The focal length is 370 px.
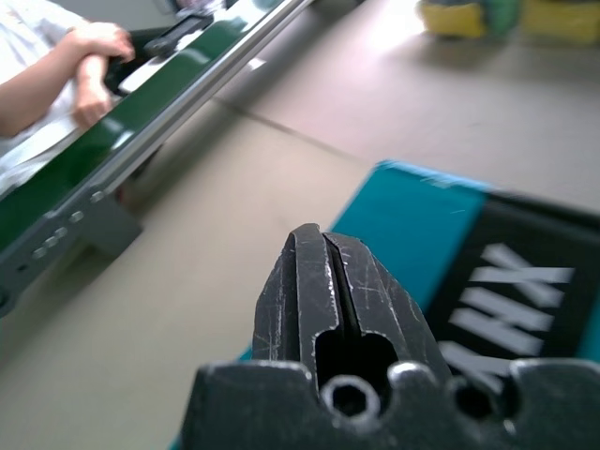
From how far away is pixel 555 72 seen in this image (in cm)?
25.6

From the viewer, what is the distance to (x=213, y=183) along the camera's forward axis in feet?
1.134

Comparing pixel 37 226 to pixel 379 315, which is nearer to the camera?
pixel 379 315

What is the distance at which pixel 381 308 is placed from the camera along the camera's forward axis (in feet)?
0.215

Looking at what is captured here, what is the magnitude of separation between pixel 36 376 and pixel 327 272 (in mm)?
305

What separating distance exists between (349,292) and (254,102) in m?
0.363

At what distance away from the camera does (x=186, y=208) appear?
33.7 centimetres

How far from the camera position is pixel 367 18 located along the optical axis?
414 millimetres

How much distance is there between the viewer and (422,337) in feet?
0.208

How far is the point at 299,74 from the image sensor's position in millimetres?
397

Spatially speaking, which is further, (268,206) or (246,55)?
(246,55)

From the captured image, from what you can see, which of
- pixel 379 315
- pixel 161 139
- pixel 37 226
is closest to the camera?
pixel 379 315

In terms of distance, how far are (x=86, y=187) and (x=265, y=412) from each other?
304 millimetres

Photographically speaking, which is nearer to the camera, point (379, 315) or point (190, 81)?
point (379, 315)

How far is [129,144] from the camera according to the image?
0.319 metres

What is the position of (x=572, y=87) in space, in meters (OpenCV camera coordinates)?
(0.182, -0.090, 0.241)

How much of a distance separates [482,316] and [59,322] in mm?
321

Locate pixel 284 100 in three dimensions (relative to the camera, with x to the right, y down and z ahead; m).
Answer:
(-0.012, -0.127, 0.379)

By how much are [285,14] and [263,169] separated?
0.650ft

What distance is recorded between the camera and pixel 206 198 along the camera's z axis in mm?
336

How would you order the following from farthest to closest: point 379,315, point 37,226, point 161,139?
1. point 161,139
2. point 37,226
3. point 379,315

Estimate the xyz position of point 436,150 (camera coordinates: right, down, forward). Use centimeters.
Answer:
(9.6, -5.1, 25.4)

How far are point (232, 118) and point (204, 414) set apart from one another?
1.248ft
